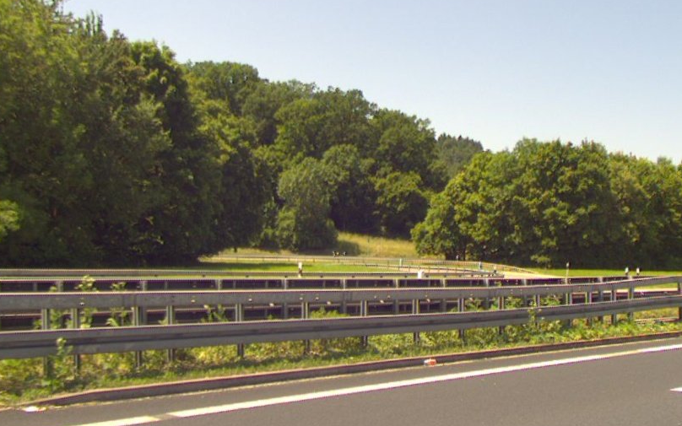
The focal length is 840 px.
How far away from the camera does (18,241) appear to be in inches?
1609

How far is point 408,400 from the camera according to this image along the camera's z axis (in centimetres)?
952

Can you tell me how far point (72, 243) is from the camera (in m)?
44.7

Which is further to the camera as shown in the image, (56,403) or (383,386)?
(383,386)

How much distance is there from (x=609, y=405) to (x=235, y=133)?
58.1 m

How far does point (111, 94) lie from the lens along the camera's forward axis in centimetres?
4526

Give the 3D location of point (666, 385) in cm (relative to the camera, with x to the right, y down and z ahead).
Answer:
(428, 219, 1107)

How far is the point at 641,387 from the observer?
10.8 m

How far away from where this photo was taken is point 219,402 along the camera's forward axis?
30.6 ft

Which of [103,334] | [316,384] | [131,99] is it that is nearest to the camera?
[103,334]

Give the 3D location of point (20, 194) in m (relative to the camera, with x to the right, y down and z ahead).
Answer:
(-14.97, -0.83, 38.82)

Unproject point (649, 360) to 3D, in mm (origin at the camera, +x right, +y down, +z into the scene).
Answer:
(5123, 2378, 13968)

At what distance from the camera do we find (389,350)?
45.4ft

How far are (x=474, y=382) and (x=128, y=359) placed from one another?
4.68 meters

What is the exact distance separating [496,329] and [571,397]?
6.95 meters

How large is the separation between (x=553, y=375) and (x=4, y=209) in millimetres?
30479

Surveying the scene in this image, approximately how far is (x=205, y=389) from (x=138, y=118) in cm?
3749

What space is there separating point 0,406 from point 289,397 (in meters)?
3.20

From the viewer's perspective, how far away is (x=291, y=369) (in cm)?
1181

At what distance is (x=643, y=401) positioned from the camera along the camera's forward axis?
9553 mm

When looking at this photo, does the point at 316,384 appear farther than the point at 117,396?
Yes

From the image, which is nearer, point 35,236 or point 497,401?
point 497,401

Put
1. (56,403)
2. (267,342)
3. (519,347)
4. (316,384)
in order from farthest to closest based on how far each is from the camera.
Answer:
1. (519,347)
2. (267,342)
3. (316,384)
4. (56,403)
